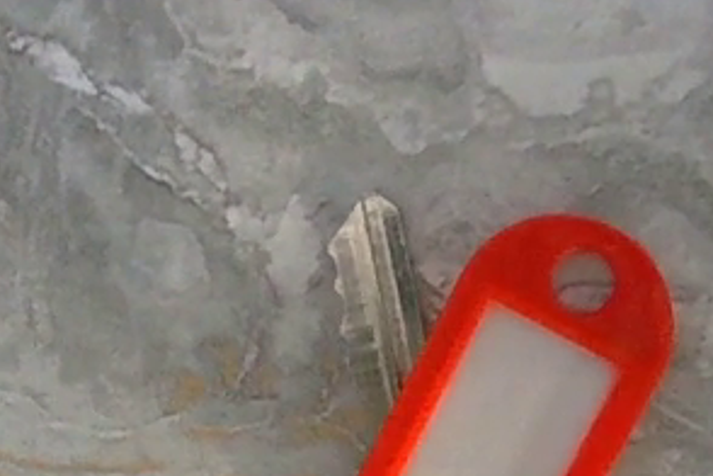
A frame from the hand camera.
If a gradient fades the image to black at its bottom edge, which of the red key seen at (503,443) or the silver blade would be dimmed more? the red key
Which way do you tap the silver blade, left or right in this view, to close the gap between it and the red key seen at (503,443)? right
Scanning the photo bottom row first and moving up, which gets encountered earlier, the red key seen at (503,443) or the silver blade? the red key
